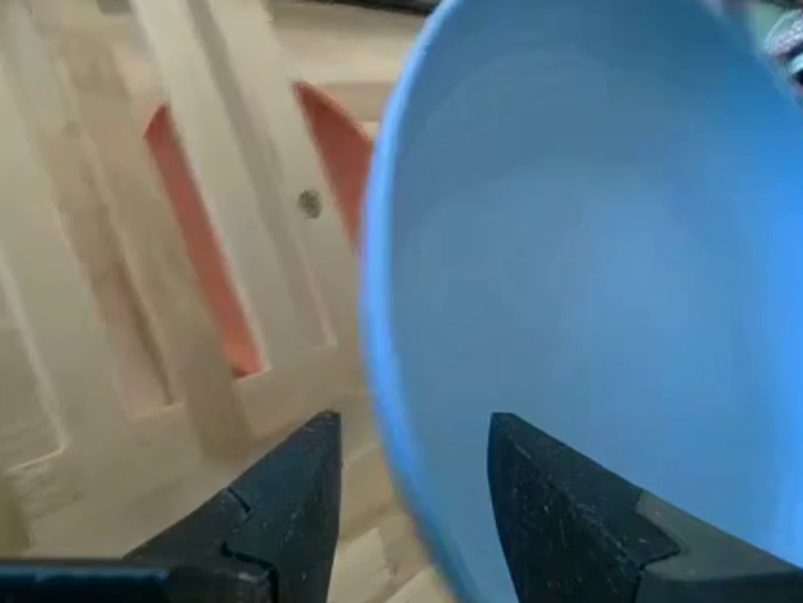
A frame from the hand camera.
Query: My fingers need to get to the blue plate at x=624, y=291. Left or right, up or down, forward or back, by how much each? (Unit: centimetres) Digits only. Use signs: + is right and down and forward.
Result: [6.7, -0.5, 8.0]
